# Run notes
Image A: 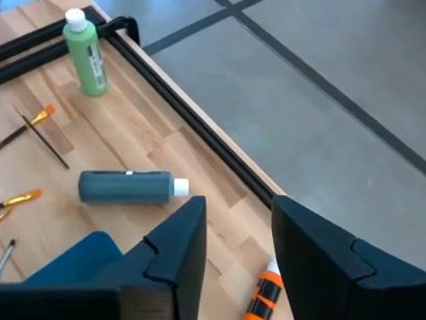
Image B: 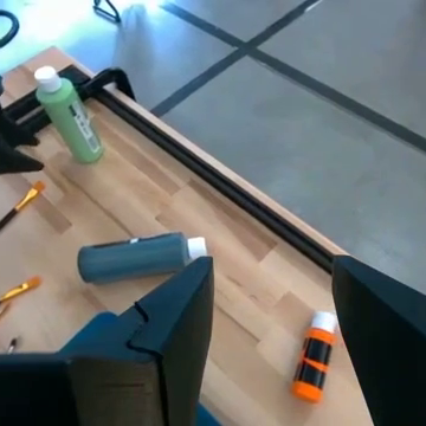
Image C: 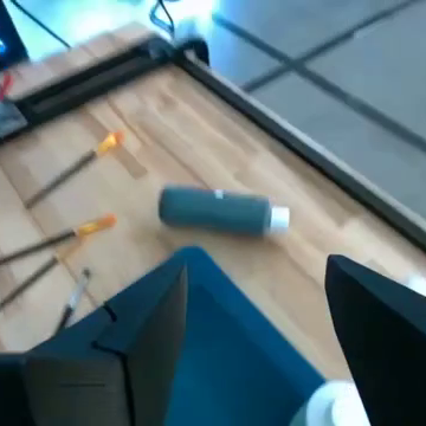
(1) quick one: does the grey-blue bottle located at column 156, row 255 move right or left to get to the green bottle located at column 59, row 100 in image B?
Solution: left
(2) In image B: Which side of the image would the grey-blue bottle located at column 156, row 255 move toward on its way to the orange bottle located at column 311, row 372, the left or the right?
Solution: right
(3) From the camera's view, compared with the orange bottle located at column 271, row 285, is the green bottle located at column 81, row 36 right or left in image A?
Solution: left
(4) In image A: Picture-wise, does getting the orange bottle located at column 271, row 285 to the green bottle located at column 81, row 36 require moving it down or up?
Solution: up
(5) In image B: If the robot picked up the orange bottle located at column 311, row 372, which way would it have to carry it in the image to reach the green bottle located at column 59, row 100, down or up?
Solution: up
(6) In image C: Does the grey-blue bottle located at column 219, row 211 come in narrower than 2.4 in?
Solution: Yep.
